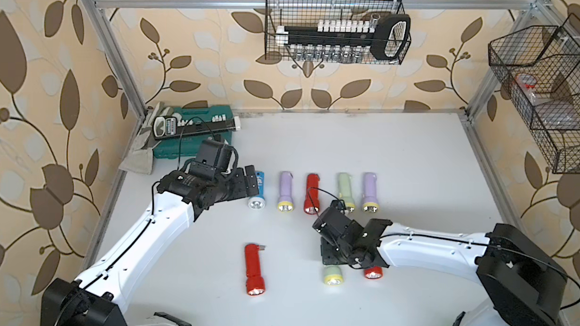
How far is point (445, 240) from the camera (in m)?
0.53
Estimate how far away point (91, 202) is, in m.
0.98
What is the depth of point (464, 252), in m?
0.49
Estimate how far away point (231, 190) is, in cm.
72.8
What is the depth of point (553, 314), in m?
0.44
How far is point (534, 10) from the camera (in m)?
0.92
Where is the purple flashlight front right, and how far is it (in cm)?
(370, 204), 96.1 cm
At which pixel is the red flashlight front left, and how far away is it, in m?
(255, 284), 0.824 m
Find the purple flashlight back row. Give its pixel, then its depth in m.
(285, 204), 0.968 m
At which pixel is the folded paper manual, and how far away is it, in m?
(140, 160), 1.093 m
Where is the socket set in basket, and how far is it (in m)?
(387, 36), 0.848 m
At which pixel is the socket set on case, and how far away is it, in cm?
(162, 127), 109.6 cm
